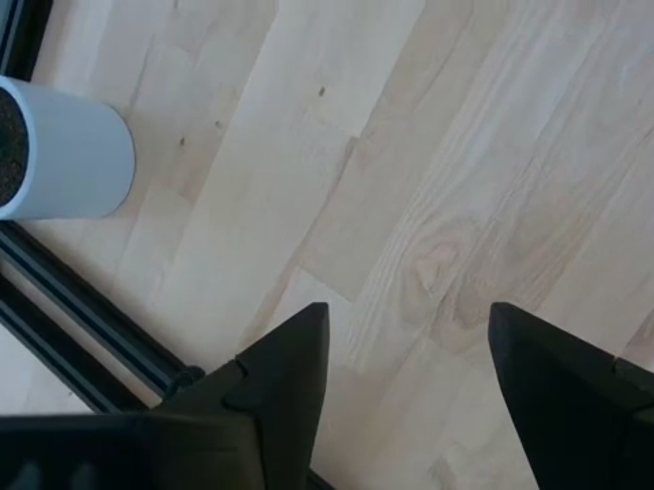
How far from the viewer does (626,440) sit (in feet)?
0.175

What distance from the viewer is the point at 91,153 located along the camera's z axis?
1.081 feet

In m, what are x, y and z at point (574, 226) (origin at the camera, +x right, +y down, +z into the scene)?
(0.131, -0.010, 0.222)

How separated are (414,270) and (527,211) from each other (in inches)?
2.88

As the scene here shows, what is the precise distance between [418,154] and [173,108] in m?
0.193

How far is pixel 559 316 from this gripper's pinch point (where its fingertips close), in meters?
0.160

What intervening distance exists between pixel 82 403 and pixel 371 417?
0.897 feet

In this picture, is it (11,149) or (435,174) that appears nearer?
(435,174)

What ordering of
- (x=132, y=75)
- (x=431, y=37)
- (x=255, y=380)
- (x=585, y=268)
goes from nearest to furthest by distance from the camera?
1. (x=255, y=380)
2. (x=585, y=268)
3. (x=431, y=37)
4. (x=132, y=75)

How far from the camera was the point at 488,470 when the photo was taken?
0.250m

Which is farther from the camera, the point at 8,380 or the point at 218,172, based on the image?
the point at 8,380

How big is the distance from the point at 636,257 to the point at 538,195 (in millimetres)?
58

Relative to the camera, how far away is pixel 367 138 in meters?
0.272

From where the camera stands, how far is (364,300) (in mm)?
280

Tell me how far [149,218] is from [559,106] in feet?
0.981

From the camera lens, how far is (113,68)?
14.40 inches

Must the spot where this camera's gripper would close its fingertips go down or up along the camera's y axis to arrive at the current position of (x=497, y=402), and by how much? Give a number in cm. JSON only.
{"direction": "down", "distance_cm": 7.1}

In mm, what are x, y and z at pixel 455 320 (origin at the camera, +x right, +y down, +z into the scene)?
(76, 45, 254)

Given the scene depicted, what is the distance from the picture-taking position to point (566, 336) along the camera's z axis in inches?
3.13

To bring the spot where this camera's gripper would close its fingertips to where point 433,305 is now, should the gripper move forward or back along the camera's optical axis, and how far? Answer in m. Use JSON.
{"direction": "forward", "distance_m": 0.152}

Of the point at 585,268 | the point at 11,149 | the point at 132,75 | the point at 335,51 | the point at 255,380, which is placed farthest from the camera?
the point at 132,75

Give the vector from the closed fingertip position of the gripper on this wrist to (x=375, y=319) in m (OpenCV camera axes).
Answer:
(0.009, 0.027, 0.170)

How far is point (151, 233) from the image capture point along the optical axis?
0.358m

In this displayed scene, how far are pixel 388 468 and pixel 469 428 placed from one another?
6.2cm

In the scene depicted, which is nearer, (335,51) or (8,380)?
(335,51)

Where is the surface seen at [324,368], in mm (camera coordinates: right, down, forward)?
(0, 28, 99)

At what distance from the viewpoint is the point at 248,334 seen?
0.323 m
